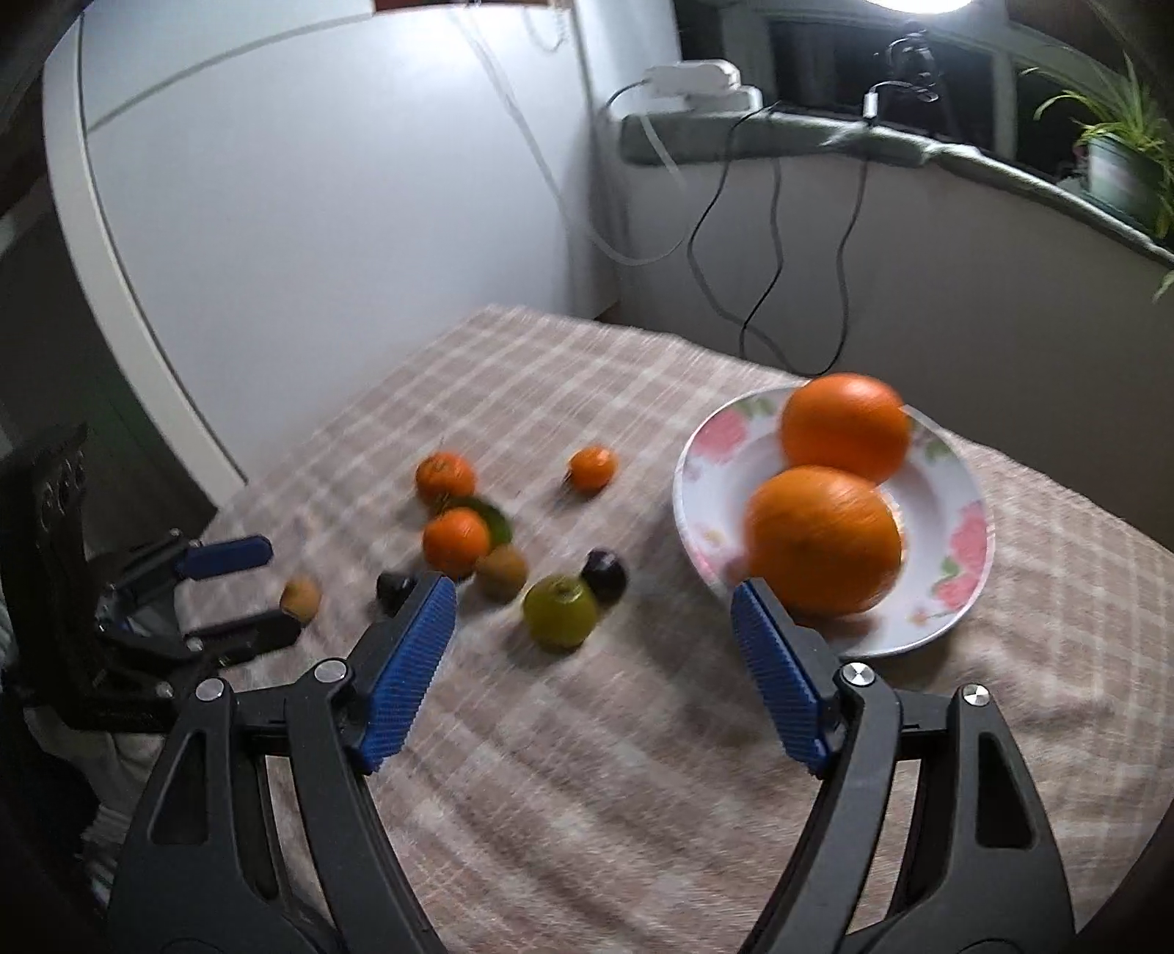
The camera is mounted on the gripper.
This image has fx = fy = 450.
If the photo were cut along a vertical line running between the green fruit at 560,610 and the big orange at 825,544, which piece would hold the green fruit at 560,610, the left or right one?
left

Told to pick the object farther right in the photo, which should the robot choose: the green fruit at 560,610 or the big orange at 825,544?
the big orange

